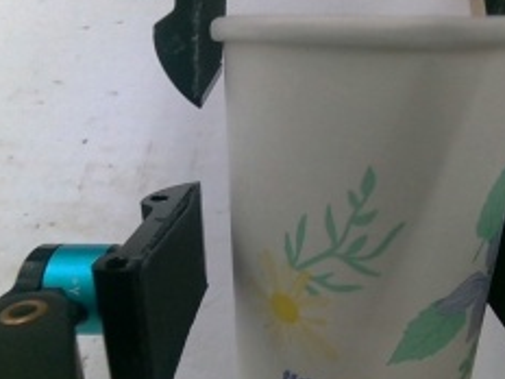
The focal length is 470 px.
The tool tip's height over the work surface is 87 mm.
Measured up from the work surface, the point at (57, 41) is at 0 mm.
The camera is 191 mm above the work surface.
